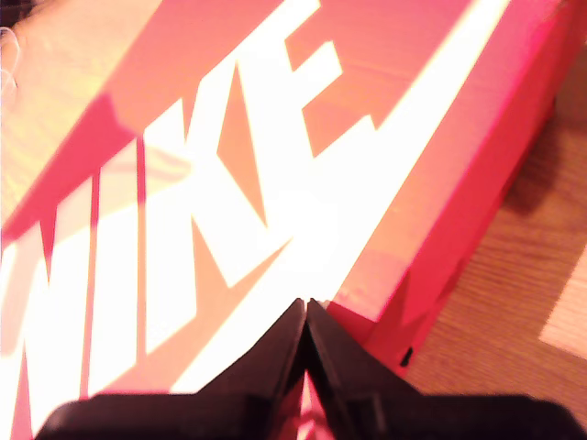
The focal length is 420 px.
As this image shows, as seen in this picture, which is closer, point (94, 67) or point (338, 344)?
point (338, 344)

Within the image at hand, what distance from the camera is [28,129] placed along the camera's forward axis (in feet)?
1.62

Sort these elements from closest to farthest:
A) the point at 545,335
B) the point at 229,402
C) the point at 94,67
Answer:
the point at 229,402, the point at 545,335, the point at 94,67

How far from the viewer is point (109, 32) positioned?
0.49 metres

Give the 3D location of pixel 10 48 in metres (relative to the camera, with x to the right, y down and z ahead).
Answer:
(-0.422, -0.252, 0.610)

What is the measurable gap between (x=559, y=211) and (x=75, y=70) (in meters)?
0.52

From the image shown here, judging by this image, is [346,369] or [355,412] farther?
[346,369]

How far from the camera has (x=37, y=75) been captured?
0.54 m

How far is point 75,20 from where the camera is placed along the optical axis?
542 mm

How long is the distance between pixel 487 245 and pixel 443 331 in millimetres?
52

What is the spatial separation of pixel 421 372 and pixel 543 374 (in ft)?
0.18

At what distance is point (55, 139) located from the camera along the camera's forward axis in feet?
1.50

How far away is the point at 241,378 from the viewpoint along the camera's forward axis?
0.274 ft

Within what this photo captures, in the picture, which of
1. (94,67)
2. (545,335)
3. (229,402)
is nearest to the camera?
(229,402)

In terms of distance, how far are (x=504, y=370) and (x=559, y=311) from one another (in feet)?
0.13

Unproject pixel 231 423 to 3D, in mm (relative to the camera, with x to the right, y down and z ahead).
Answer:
(-8, 26, 53)

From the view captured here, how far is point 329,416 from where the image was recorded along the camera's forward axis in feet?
0.29

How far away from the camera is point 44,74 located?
527 mm

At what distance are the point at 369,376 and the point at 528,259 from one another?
0.17 metres

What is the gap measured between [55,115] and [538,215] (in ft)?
1.61

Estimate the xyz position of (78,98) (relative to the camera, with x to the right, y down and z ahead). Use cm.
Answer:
(-24.6, -13.6, 46.9)

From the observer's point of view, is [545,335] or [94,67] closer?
[545,335]

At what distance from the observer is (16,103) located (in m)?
0.53
